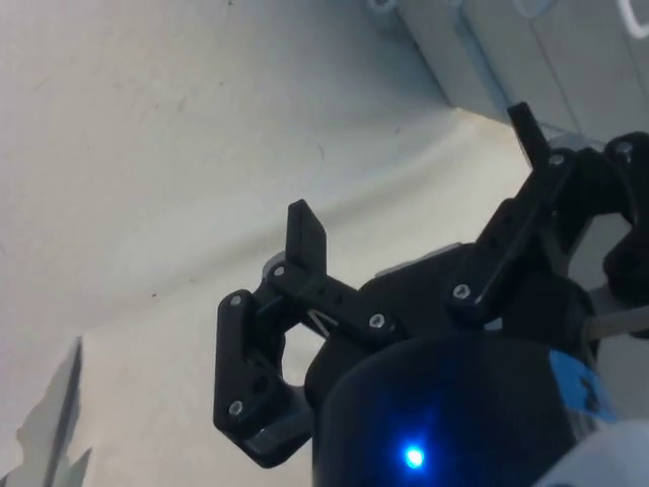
estimated 3D distance, pixel (336, 218) to pixel (143, 207) (cm)	18.0
distance from camera to pixel (336, 218) (cm)	59.3
spatial distance pixel (51, 226) to pixel (102, 427) (cm)	20.1
camera range to pixel (275, 244) (cm)	57.6
lens-to-pixel (71, 28) distance (cm)	44.5
